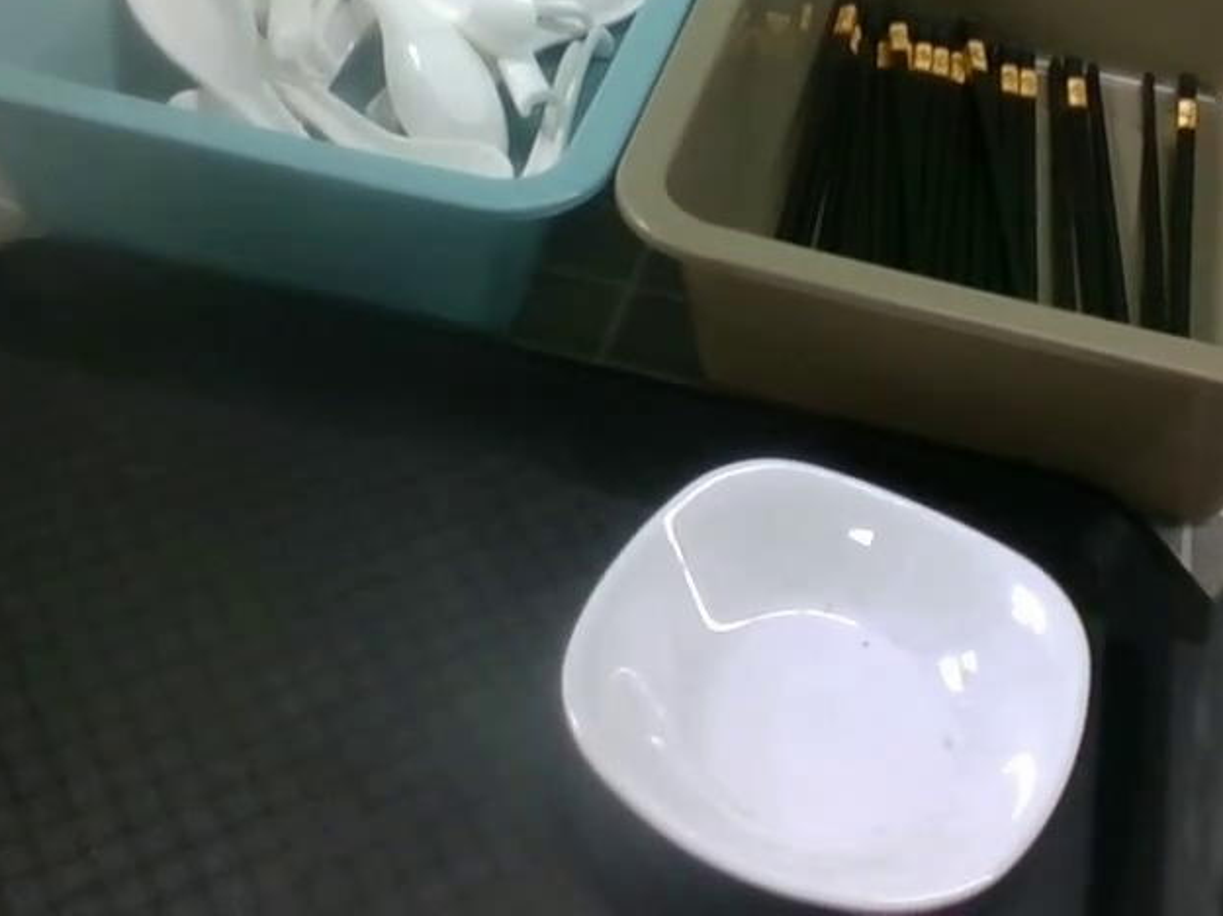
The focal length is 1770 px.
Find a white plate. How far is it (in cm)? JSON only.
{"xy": [830, 648], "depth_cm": 48.1}
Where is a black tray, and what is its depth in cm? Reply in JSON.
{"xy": [47, 609], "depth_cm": 47.7}
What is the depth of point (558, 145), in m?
0.607
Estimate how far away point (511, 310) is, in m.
0.565
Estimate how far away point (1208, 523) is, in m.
0.532
